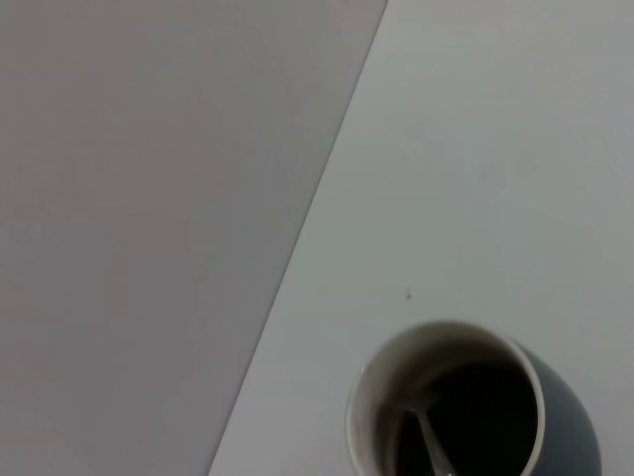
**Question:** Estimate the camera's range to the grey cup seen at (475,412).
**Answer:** 29.2 centimetres.

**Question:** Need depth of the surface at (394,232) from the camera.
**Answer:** 40.1 centimetres.

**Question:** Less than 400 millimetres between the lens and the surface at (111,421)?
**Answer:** Yes.

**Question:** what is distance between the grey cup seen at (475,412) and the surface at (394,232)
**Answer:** 14.2 centimetres.

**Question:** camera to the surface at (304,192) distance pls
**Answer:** 45.1 centimetres.

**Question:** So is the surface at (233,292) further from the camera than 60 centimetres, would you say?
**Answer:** No.

